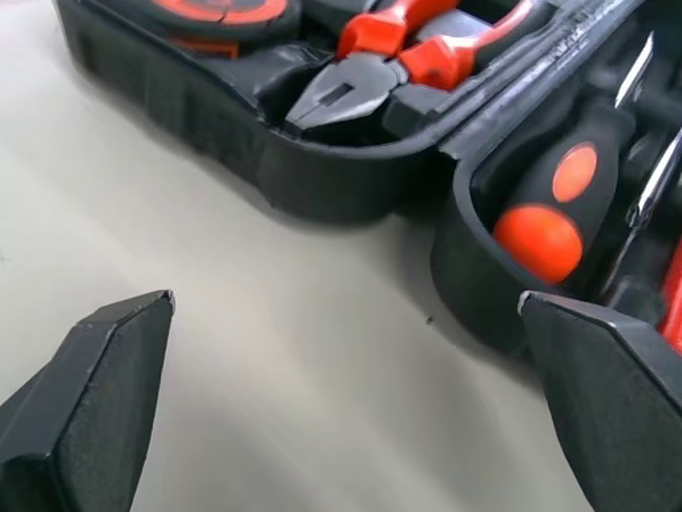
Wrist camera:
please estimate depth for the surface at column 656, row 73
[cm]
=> 21.0 cm
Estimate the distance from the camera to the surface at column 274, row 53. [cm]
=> 16.0 cm
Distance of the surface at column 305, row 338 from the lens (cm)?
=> 12.2 cm
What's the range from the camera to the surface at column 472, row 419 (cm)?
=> 11.8 cm
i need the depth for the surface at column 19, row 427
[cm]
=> 5.7 cm
